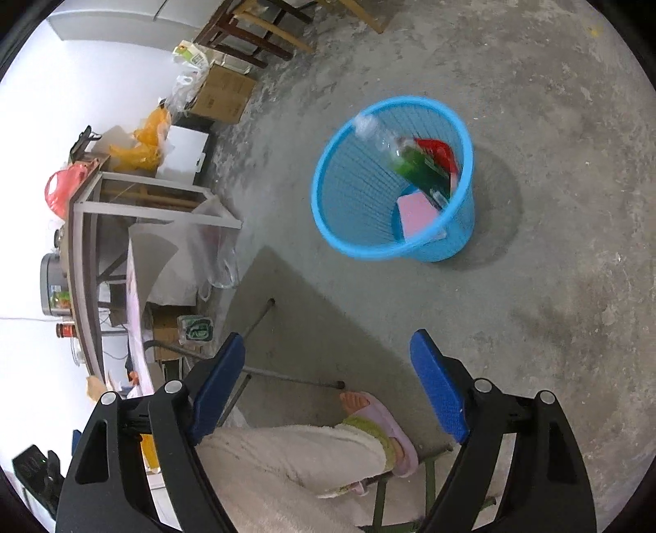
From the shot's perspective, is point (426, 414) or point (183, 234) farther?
point (183, 234)

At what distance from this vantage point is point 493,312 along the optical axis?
0.37m

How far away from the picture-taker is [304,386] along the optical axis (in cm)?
69.2

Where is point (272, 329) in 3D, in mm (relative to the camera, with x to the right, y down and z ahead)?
(-178, 195, 813)

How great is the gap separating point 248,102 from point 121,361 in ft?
6.38

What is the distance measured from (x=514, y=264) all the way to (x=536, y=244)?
5.5 centimetres

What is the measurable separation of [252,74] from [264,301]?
1257mm

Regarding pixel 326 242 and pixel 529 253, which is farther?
pixel 326 242

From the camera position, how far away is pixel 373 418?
474 millimetres

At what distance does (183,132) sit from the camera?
1194mm

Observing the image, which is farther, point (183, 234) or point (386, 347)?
point (183, 234)

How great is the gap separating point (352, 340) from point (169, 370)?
5.874 feet

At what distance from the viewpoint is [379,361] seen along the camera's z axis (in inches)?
21.02

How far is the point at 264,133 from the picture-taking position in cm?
91.7

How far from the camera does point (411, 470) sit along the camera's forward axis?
412 millimetres

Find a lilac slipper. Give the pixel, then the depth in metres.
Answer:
(385, 427), 0.463 metres

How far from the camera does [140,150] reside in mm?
1139

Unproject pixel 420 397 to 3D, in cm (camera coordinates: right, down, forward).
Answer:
(19.9, 26.6, 45.9)
